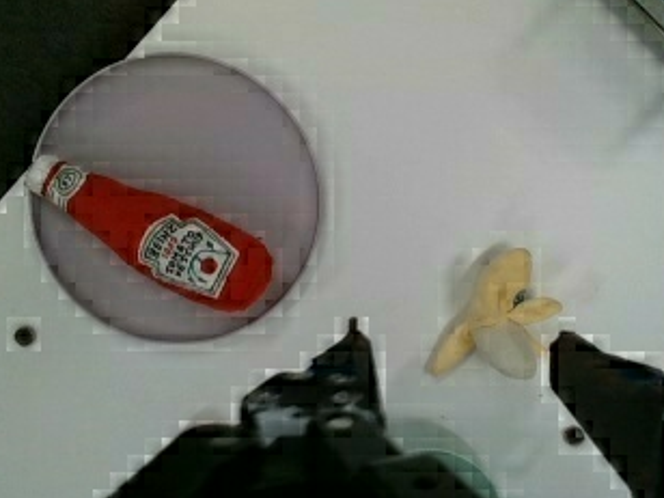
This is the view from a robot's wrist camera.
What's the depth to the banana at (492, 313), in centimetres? 57.4 centimetres
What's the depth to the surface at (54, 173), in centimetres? 55.5 centimetres
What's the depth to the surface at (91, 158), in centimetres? 57.7 centimetres
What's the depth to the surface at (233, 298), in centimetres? 53.3 centimetres
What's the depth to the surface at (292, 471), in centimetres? 10.6 centimetres
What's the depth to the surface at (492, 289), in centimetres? 57.5 centimetres
